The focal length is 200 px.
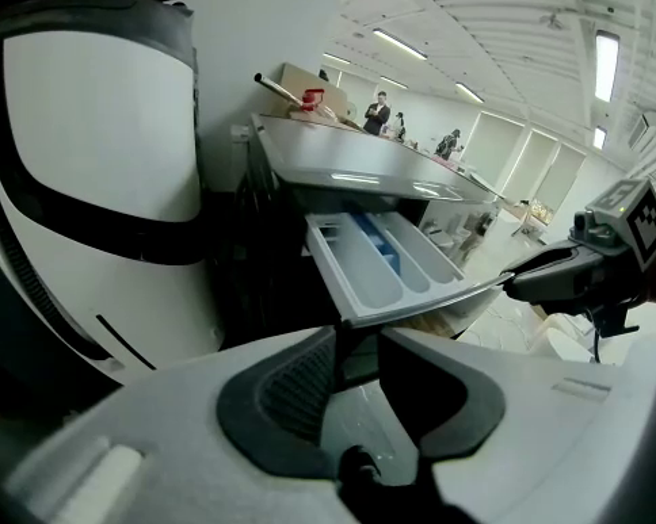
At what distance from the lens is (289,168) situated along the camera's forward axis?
0.22 m

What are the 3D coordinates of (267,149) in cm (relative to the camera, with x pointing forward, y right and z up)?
(25.6, -8.8, 15.4)

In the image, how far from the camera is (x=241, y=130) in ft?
3.26

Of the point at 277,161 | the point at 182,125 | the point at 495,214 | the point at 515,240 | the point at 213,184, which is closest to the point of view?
the point at 277,161

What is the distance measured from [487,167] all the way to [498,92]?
7.099ft

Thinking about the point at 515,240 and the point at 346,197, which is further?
the point at 515,240

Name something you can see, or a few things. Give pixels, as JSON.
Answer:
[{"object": "drawer", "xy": [378, 267]}]

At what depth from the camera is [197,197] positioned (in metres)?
0.40

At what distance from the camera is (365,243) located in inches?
7.56

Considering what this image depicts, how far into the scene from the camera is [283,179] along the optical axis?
0.628 ft

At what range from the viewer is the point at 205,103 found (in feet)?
3.38

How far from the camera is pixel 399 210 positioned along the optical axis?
27.6 centimetres

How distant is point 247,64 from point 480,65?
13.827 ft

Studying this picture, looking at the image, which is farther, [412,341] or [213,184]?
[213,184]

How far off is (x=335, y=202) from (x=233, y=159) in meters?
1.06

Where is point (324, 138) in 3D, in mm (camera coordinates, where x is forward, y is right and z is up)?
(412, -14, 278)

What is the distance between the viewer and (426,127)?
481.6 cm

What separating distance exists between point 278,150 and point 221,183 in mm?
1529
